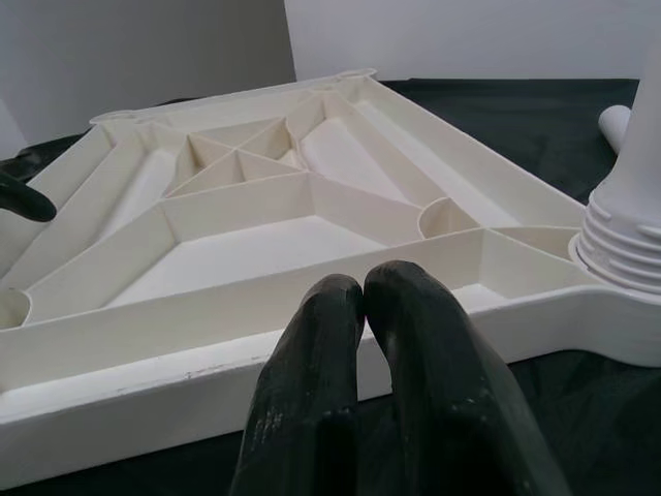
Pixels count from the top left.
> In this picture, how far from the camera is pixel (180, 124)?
39.0 cm
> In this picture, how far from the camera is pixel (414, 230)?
20.6 cm
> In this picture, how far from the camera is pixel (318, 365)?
6.4 cm
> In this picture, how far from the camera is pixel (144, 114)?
38.9 cm
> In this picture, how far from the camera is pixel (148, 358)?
17.1 cm
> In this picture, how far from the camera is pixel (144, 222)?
23.7 cm
